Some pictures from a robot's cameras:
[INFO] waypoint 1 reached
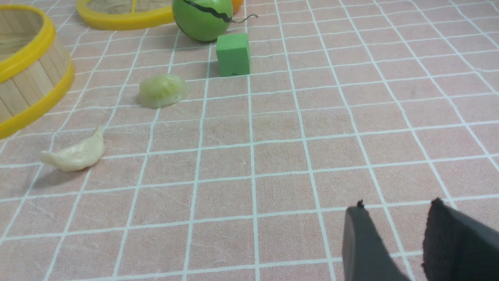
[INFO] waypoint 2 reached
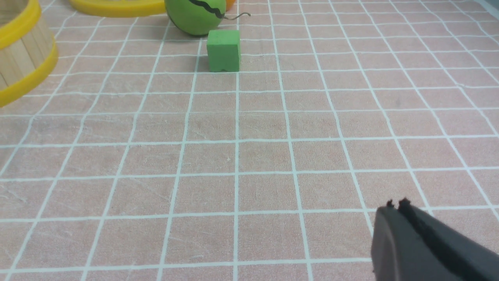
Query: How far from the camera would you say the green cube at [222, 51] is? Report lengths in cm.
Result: 38.7
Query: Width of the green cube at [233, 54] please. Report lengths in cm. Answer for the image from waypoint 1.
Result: 3.5
